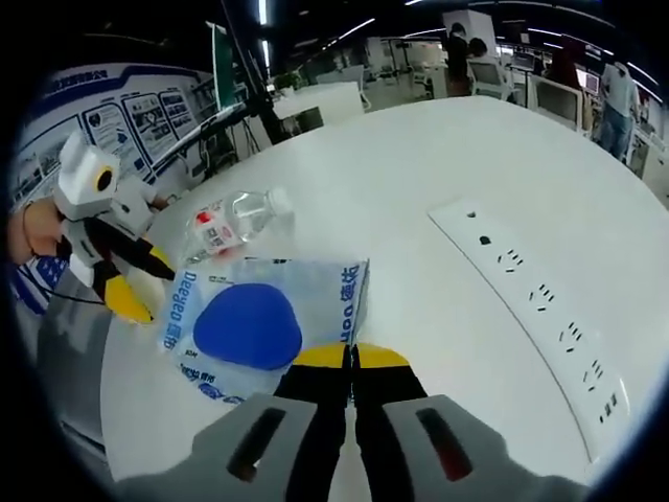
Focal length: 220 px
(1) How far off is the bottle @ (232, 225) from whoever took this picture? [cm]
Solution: I'd estimate 21.5 centimetres.
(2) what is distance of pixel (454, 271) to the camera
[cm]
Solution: Estimated at 15.7 centimetres.
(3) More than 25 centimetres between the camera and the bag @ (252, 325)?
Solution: No
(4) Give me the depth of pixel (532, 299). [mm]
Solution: Around 117 millimetres.
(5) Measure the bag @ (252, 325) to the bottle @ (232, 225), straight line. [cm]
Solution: The distance is about 11.4 centimetres.
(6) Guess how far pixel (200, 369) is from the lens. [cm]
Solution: Maybe 13.4 centimetres.
